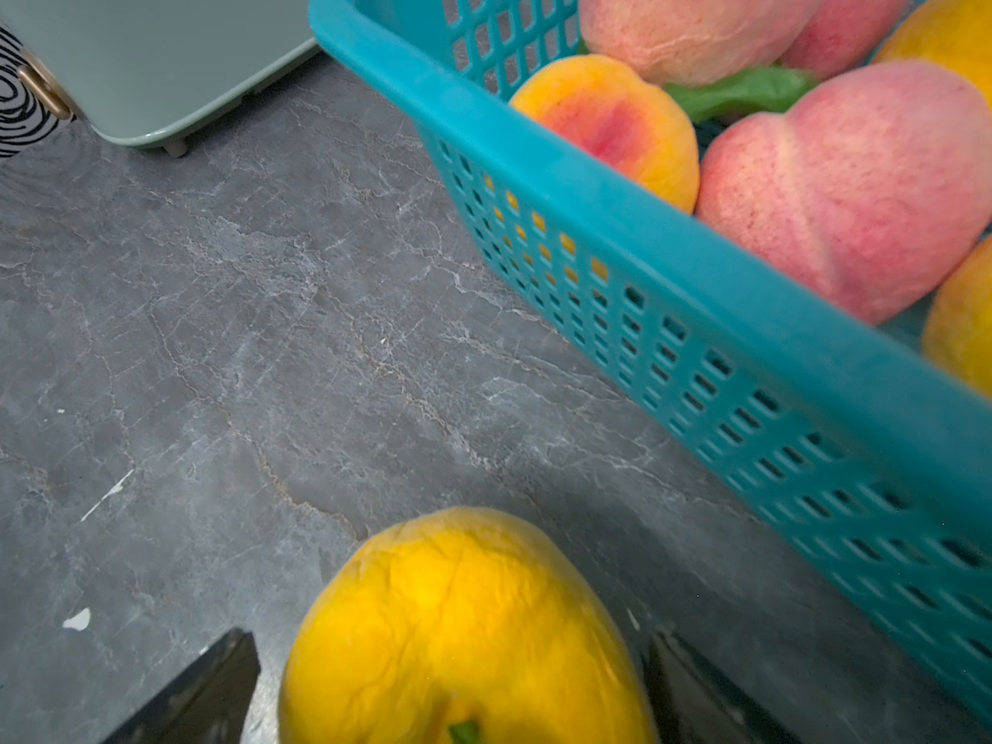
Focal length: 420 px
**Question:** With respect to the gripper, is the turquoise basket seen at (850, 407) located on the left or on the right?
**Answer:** That's right.

